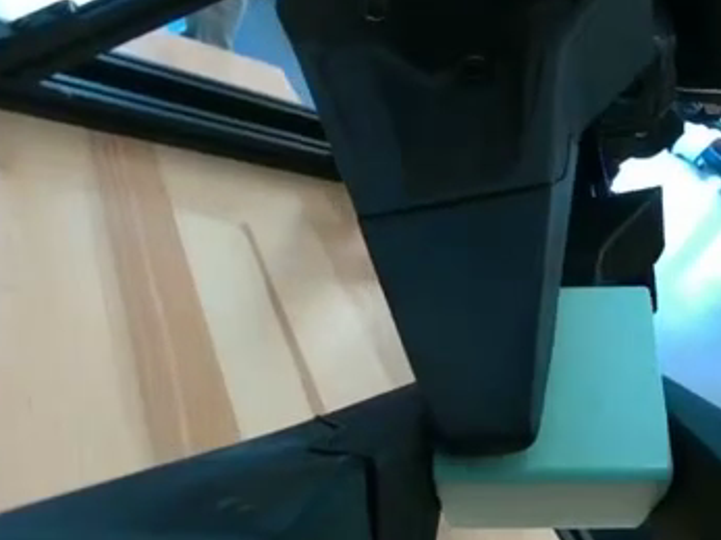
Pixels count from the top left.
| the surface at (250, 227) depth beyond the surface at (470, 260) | 13.2 inches |
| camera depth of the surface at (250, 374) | 12.5 inches |
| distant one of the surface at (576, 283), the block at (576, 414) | the surface at (576, 283) |
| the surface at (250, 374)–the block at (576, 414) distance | 9.6 inches |
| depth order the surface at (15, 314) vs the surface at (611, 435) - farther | the surface at (15, 314) |
